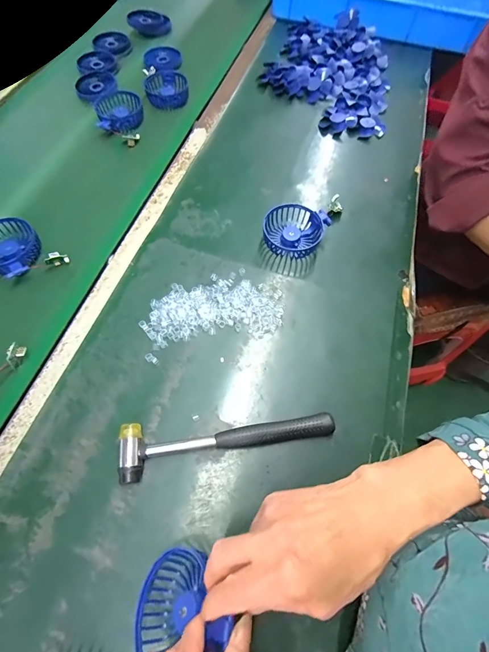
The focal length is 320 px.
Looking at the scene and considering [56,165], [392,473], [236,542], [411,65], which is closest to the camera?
[236,542]

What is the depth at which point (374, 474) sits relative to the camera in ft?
0.82

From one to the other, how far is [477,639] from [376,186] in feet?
1.92

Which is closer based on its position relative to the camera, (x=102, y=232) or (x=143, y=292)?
(x=143, y=292)

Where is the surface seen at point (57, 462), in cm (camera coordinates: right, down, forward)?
(-20.5, 15.0, 35.0)

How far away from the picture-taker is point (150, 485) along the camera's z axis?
348 millimetres

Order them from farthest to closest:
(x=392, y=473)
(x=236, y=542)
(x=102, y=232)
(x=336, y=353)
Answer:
1. (x=102, y=232)
2. (x=336, y=353)
3. (x=392, y=473)
4. (x=236, y=542)

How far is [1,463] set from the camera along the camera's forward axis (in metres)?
0.35

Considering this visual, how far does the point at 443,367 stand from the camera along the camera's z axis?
100.2 centimetres

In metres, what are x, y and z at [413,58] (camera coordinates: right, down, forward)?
(0.400, -0.633, 0.756)

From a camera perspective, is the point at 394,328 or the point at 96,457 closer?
the point at 96,457

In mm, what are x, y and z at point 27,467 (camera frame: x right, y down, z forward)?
(-236, 154, 347)

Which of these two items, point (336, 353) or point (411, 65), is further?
point (411, 65)

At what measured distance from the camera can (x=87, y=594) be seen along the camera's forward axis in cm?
30.2

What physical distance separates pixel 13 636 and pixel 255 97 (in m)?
0.88

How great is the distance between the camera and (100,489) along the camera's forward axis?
0.34 meters

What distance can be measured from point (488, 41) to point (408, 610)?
2.151 feet

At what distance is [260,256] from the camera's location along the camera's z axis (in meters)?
0.48

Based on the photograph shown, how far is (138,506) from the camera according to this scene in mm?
337

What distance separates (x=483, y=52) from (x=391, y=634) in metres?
0.67

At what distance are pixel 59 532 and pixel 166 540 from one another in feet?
0.36

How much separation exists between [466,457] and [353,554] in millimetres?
124

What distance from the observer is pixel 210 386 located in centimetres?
39.7
